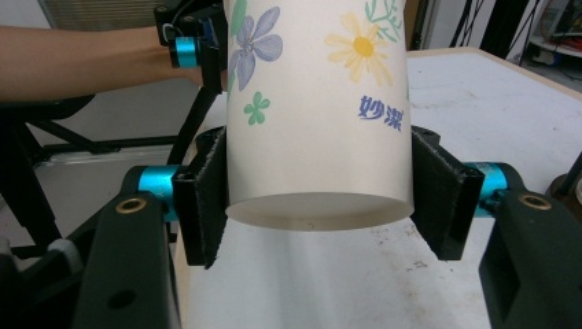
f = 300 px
more remote of the point at x=434, y=161 and the point at x=540, y=58: point at x=540, y=58
camera range to the point at x=577, y=176 (metres): 0.236
the point at x=188, y=196 depth estimate (metres): 0.074
